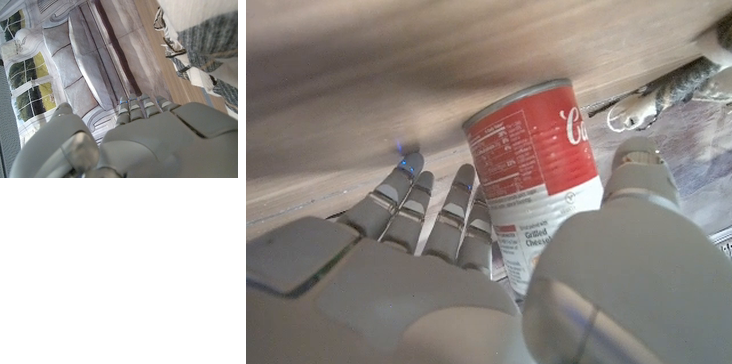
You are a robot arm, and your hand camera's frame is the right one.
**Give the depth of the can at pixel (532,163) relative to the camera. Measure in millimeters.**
130mm.

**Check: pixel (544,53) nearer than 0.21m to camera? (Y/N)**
Y.

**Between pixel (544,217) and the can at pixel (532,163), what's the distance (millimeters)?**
25mm.

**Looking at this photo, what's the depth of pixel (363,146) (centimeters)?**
11.7cm.

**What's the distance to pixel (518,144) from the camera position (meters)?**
0.131m.

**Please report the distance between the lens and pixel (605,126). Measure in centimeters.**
58.7cm.

